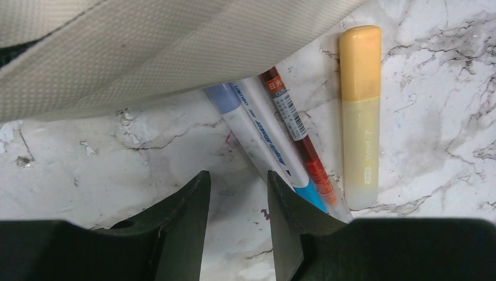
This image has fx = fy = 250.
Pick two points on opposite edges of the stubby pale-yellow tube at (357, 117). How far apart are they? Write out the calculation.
True size ≈ 2.2 cm
Opposite edges: (343, 117), (379, 117)
Size in the image = 379 - 343 = 36 px
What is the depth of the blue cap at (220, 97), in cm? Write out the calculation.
True size ≈ 1.3 cm
Opposite edges: (212, 103), (232, 90)
Size in the image = √((232 - 212)² + (103 - 90)²) = 24 px
Depth = focal length × true size / size in the image = 250 × 1.3 / 24 = 13.5 cm
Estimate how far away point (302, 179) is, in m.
0.165
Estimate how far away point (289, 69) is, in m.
0.150
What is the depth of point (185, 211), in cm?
8.7
